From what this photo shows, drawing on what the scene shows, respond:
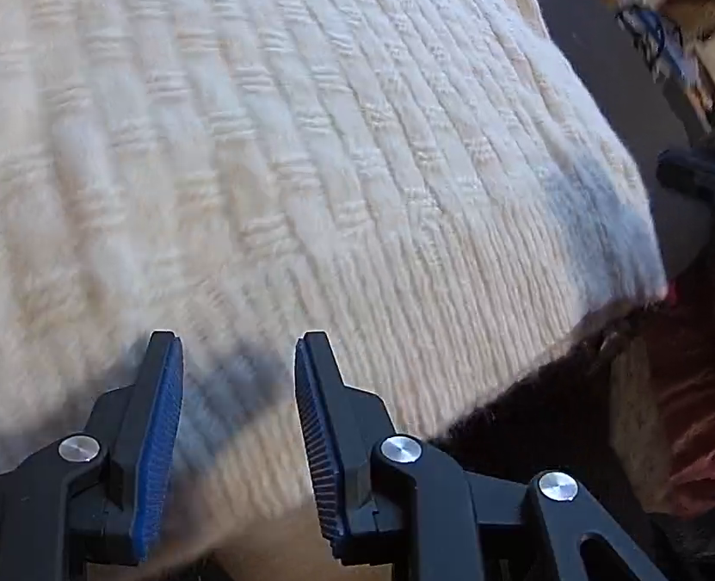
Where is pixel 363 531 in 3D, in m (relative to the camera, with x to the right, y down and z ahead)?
(0.002, 0.036, 0.075)

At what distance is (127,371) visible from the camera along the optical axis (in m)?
0.112

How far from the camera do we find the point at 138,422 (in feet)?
0.281

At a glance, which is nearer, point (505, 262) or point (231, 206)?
point (231, 206)

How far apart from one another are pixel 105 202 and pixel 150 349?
0.130ft

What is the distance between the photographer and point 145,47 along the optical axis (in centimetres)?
13.8

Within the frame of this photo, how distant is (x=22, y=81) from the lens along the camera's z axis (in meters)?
0.112

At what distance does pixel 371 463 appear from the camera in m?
0.086

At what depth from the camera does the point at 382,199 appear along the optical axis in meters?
0.171

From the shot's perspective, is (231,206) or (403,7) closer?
(231,206)

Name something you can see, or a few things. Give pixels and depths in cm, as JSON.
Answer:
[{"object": "cream knitted sweater", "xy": [209, 122], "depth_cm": 14.2}]

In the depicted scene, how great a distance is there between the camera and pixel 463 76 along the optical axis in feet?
0.762

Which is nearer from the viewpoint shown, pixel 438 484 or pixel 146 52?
pixel 438 484

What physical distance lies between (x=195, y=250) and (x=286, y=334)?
0.108 feet

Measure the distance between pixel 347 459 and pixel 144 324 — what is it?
0.202 feet

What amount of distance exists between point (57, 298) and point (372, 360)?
87 mm

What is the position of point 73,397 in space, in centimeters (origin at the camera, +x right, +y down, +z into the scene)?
(-6.1, 2.5, 10.4)

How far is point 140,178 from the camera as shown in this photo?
125mm
